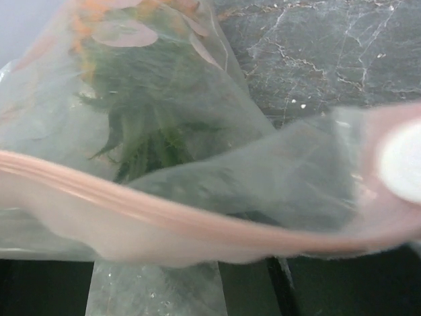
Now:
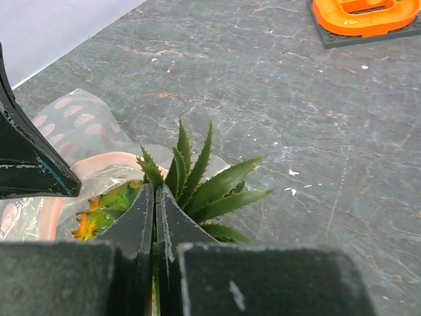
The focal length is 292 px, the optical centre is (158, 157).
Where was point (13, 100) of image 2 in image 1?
moved
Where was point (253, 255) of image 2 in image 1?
on the gripper
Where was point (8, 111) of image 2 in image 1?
moved
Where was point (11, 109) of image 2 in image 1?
moved
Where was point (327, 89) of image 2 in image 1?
out of view
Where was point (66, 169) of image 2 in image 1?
moved
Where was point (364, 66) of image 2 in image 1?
out of view
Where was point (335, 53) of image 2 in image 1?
out of view
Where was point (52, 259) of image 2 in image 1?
on the gripper
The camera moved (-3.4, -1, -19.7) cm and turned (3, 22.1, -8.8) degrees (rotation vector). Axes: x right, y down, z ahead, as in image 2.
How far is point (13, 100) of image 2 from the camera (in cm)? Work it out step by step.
In image 1: it moved, so can't triangulate
Estimated depth ≈ 19.6 cm
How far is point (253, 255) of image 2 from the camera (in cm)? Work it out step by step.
In image 1: it moves with the camera, so can't triangulate
Estimated depth ≈ 3.4 cm
